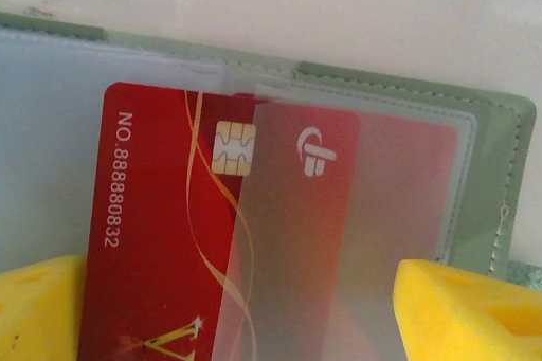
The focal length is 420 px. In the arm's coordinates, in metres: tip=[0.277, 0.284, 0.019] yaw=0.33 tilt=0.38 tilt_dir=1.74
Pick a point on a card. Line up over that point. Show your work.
Card: pixel (175, 247)
Spot straight below the gripper: (244, 279)
Offset right in the picture ≈ -0.014 m
Offset up in the picture ≈ 0.011 m
Picture right, in the arm's axes = (cos(yaw), sin(yaw)) = (cos(0.33), sin(0.33)) = (0.946, 0.324)
Picture up, in the arm's axes = (-sin(yaw), cos(yaw)) = (-0.324, 0.946)
Move = offset right × picture right + offset up × picture up = -0.014 × (0.946, 0.324) + 0.011 × (-0.324, 0.946) = (-0.017, 0.006) m
New position = tip + move = (0.277, 0.284) + (-0.017, 0.006) = (0.260, 0.290) m
Distance to move = √((-0.017)² + 0.006²) = 0.018 m
Already lined up (within 0.02 m)? 0.018 < 0.02, so yes
